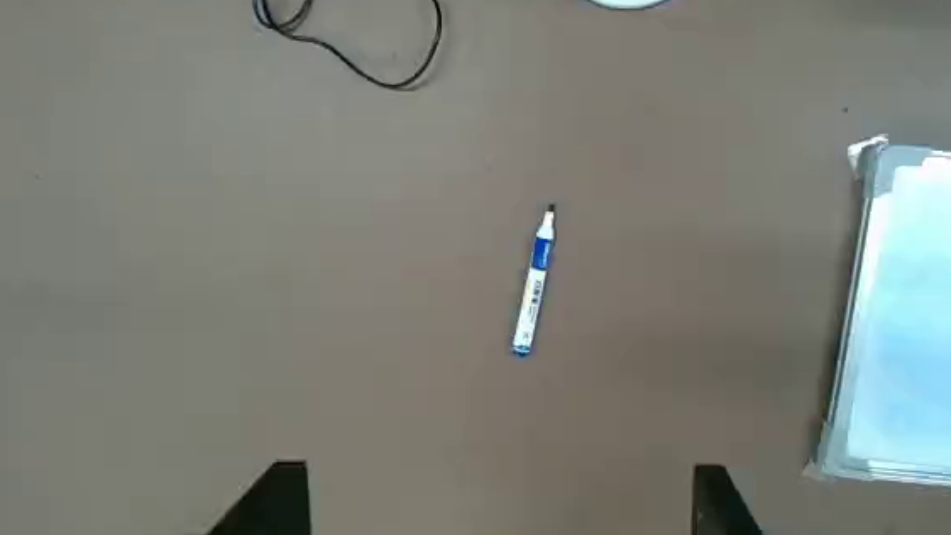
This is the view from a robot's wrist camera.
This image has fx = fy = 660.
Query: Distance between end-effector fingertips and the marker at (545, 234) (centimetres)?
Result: Roughly 42.4 cm.
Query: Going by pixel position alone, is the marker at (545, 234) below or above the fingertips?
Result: Above.
